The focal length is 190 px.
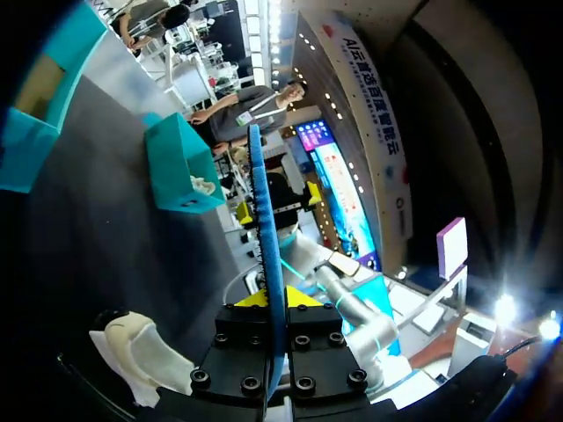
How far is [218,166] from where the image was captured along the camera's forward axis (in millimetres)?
3301

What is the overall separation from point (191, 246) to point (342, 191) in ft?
22.211

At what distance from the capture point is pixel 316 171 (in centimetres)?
695.5

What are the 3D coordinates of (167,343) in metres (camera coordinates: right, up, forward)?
(-0.248, -0.283, 0.282)

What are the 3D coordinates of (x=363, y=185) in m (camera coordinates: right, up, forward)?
(3.081, 1.075, 6.299)

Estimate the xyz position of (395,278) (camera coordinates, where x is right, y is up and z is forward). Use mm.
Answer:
(3027, -1653, 3999)

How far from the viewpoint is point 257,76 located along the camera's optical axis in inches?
221.56

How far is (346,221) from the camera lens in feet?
21.928

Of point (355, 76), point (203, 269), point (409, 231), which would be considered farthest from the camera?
point (409, 231)

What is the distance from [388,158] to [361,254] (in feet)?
11.958

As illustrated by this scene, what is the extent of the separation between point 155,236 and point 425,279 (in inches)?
217.16

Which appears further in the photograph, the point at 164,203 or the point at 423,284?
the point at 423,284

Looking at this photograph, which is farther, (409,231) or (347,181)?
(347,181)

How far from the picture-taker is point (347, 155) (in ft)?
21.696

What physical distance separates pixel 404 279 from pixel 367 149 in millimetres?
3857

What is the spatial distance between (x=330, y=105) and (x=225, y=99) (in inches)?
248.32

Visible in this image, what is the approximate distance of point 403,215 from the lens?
5063 mm

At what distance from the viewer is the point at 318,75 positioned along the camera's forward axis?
5474 millimetres

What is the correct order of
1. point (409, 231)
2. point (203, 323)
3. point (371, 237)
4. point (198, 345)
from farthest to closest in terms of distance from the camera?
point (371, 237) > point (409, 231) > point (203, 323) > point (198, 345)

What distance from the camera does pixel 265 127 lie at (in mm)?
1502

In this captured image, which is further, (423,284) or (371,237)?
(371,237)

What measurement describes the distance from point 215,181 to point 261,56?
22.617ft

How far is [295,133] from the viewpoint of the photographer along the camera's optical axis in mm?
6971
